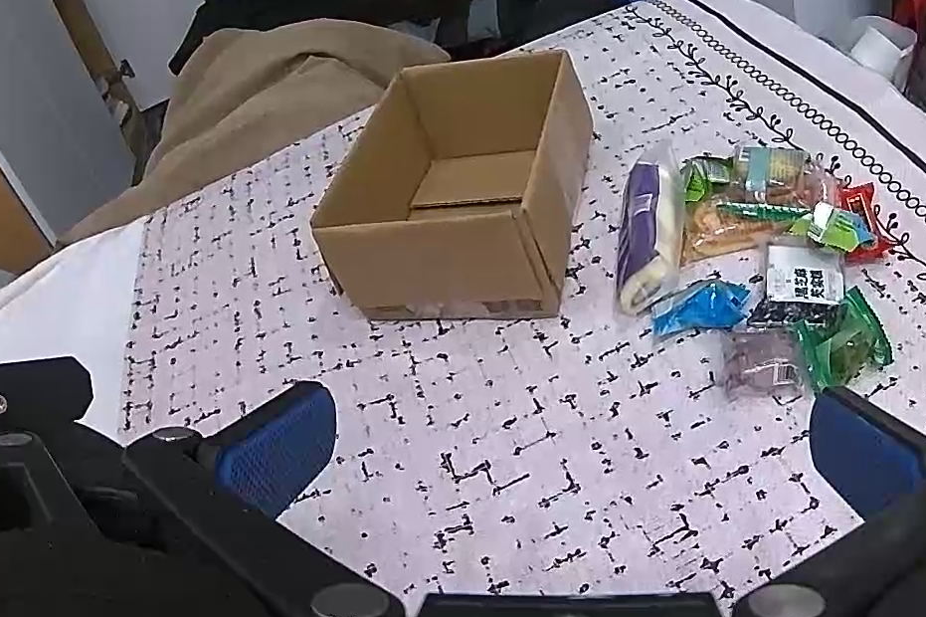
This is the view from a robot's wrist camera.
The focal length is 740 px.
From the camera's point of view, which is nearer: the cardboard box located at (458, 140) or the small blue packet located at (711, 307)?

the small blue packet

From this photo, how wide is the cardboard box located at (458, 140)? Round it. Write numbers in words.

seven inches

How far away from the viewer does the green packet located at (838, 351) sit? Round it. Write numbers in words.

fifteen inches

How far is the small blue packet located at (711, 307) from the cardboard box located at (458, 140)? Round it. Write numbers in words.

twelve inches

